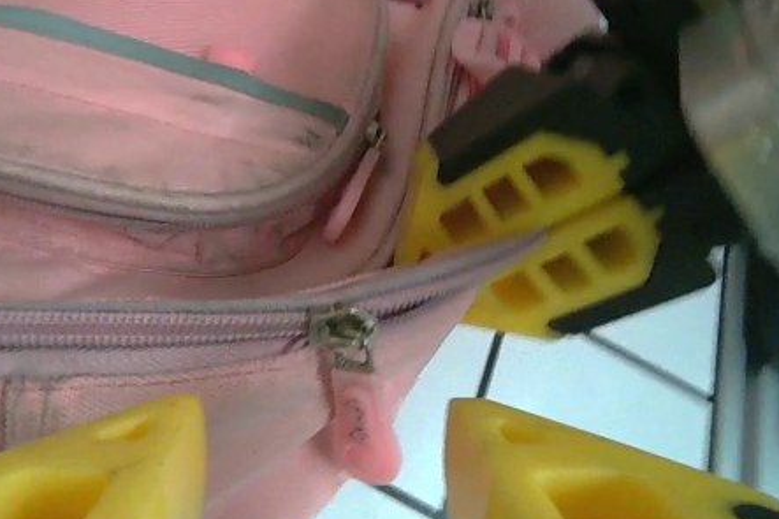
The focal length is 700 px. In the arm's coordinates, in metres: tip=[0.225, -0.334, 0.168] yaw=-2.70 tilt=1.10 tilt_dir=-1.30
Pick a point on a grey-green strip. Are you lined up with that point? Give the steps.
Grey-green strip: at (37, 21)
Going straight down, the gripper lands at: (232, 510)
Error right in the image ≈ -0.064 m
Error up in the image ≈ 0.123 m
Image right, in the arm's axes = (cos(yaw), sin(yaw)) = (cos(-2.70), sin(-2.70)) = (-0.904, -0.427)
Image up, in the arm's axes = (-sin(yaw), cos(yaw)) = (0.427, -0.904)
Move = error right · image right + error up · image up = -0.064 · (-0.904, -0.427) + 0.123 · (0.427, -0.904) = (0.110, -0.084) m
Goal = tip + move = (0.225, -0.334) + (0.110, -0.084) = (0.335, -0.418) m
Length of the move = √(0.110² + (-0.084)²) = 0.138 m
Lined up (within 0.02 m)? 0.138 ≥ 0.02, so no
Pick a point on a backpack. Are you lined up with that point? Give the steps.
Backpack: at (37, 118)
Going straight down, the gripper lands at: (232, 510)
Error right in the image ≈ -0.055 m
Error up in the image ≈ 0.085 m
Image right, in the arm's axes = (cos(yaw), sin(yaw)) = (cos(-2.70), sin(-2.70)) = (-0.904, -0.427)
Image up, in the arm's axes = (-sin(yaw), cos(yaw)) = (0.427, -0.904)
Move = error right · image right + error up · image up = -0.055 · (-0.904, -0.427) + 0.085 · (0.427, -0.904) = (0.086, -0.053) m
Goal = tip + move = (0.225, -0.334) + (0.086, -0.053) = (0.311, -0.387) m
Length of the move = √(0.086² + (-0.053)²) = 0.101 m
Lined up (within 0.02 m)? 0.101 ≥ 0.02, so no
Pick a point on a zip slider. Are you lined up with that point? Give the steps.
Zip slider: at (364, 444)
Going straight down, the gripper lands at: (232, 510)
Error right in the image ≈ 0.023 m
Error up in the image ≈ 0.011 m
Image right, in the arm's axes = (cos(yaw), sin(yaw)) = (cos(-2.70), sin(-2.70)) = (-0.904, -0.427)
Image up, in the arm's axes = (-sin(yaw), cos(yaw)) = (0.427, -0.904)
Move = error right · image right + error up · image up = 0.023 · (-0.904, -0.427) + 0.011 · (0.427, -0.904) = (-0.016, -0.020) m
Goal = tip + move = (0.225, -0.334) + (-0.016, -0.020) = (0.209, -0.354) m
Length of the move = √((-0.016)² + (-0.020)²) = 0.026 m
Lined up (within 0.02 m)? 0.026 ≥ 0.02, so no
